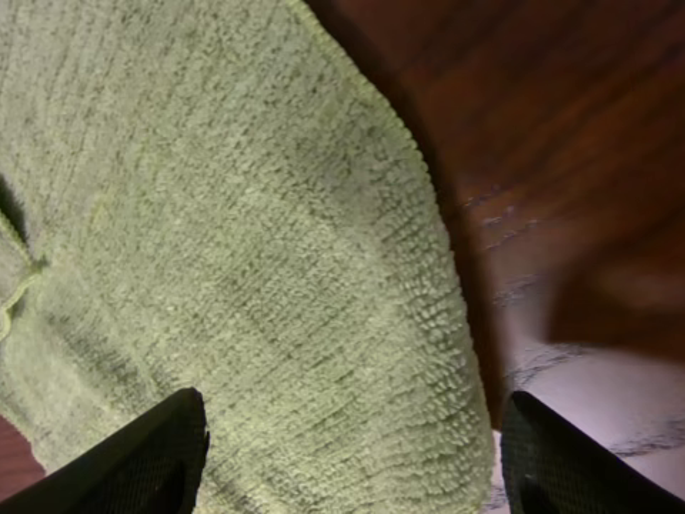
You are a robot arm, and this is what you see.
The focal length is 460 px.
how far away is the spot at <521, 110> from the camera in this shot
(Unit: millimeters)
around 92 mm
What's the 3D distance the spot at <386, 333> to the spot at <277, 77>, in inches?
around 2.8 in
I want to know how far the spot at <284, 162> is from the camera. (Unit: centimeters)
around 12.2 cm
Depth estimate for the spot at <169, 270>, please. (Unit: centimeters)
around 16.1 cm
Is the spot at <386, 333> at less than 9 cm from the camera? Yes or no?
no
